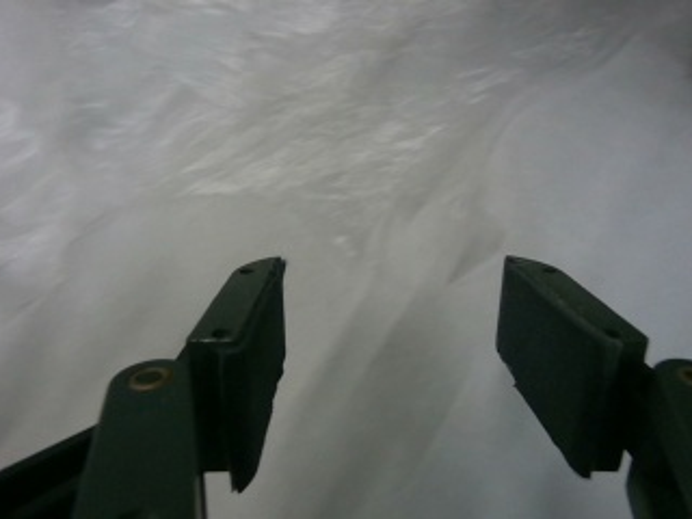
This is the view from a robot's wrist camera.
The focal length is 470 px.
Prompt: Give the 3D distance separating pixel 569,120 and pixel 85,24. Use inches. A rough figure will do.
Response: about 8 inches

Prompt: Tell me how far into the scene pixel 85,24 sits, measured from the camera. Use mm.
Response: about 196 millimeters

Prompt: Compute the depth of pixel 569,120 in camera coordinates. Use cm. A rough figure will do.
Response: about 16 centimeters

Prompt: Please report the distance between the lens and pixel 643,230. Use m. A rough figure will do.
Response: about 0.14 meters

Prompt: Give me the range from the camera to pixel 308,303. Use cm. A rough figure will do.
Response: about 14 centimeters

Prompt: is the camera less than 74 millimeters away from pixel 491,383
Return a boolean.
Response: false

